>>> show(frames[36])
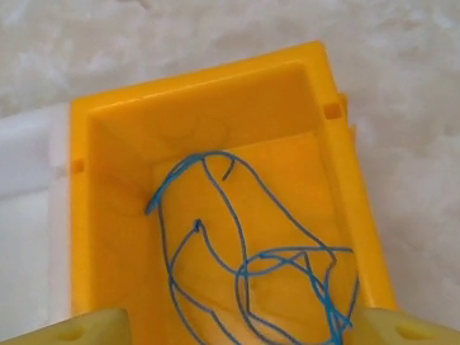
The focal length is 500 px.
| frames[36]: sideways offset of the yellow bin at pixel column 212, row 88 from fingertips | 1.2 cm to the left |
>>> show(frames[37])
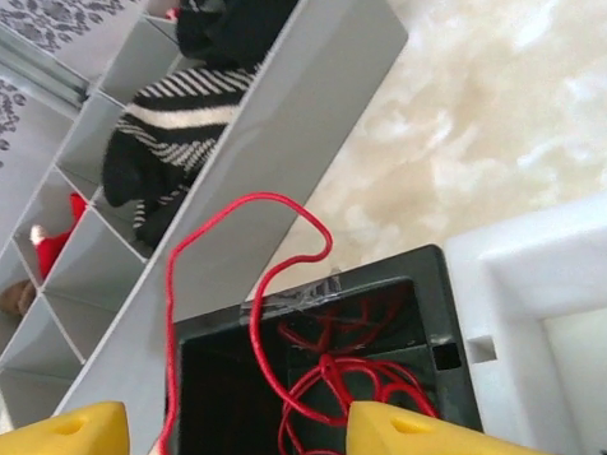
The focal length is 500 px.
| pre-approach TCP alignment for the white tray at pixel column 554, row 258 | 8.7 cm to the right, 0.8 cm up |
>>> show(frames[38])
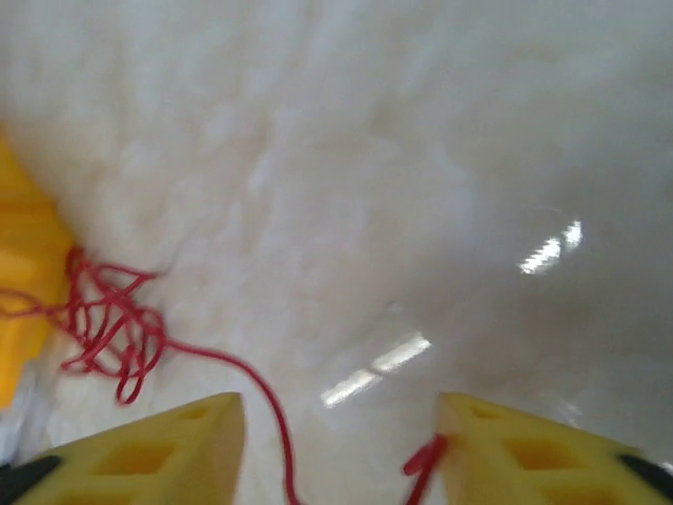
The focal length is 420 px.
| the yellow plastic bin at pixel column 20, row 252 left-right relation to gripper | Left |
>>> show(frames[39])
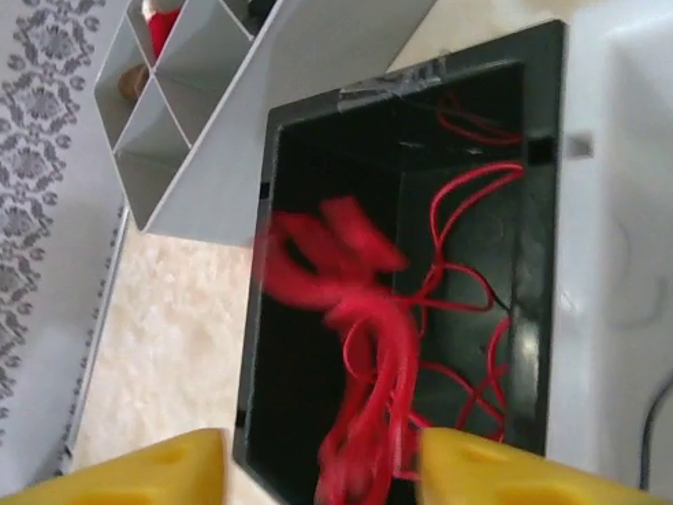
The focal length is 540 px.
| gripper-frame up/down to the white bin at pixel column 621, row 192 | 3.1 cm up |
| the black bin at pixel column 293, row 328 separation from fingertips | 12.4 cm |
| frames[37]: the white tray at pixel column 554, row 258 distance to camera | 13.6 cm |
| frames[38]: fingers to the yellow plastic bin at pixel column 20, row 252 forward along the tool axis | 11.2 cm |
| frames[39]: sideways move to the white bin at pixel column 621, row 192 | 7.0 cm to the right |
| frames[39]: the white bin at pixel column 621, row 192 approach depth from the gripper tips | 5.0 cm |
